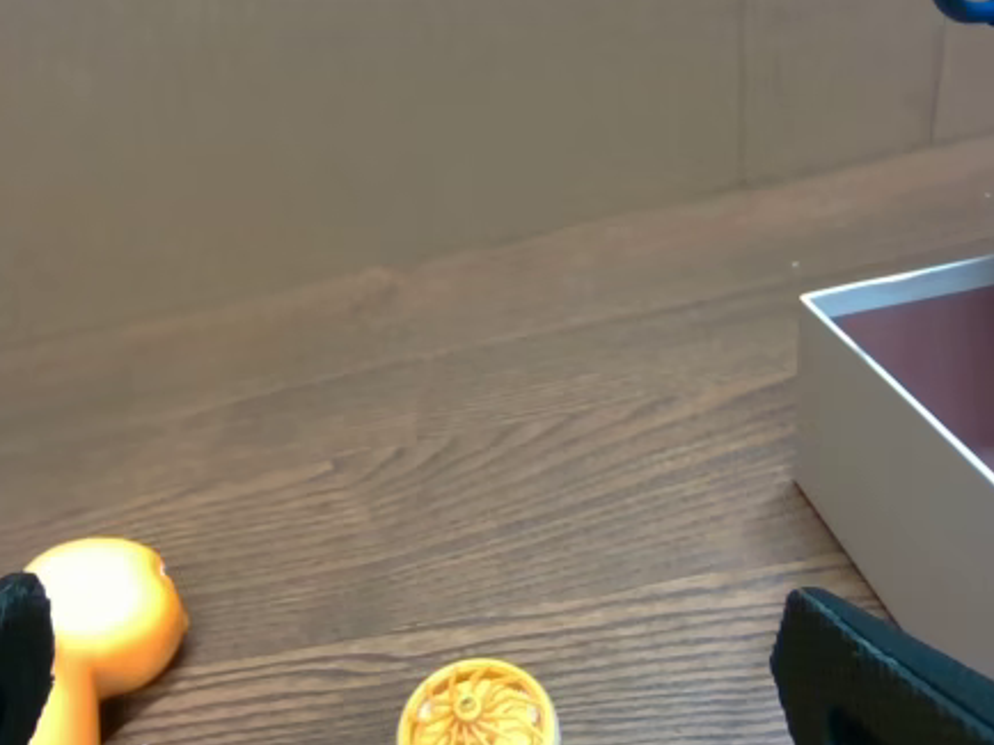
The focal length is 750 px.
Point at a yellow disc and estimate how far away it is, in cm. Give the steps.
Pixel: (479, 709)
Opposite edges: (404, 708), (553, 708)
Size in pixels = 553 - 404 = 149 px
True size ≈ 4.8 cm
Depth = focal length · true size / size in pixels = 750 · 4.8 / 149 = 24.2 cm
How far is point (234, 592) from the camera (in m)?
0.339
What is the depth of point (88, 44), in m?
0.522
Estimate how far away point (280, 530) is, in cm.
36.7
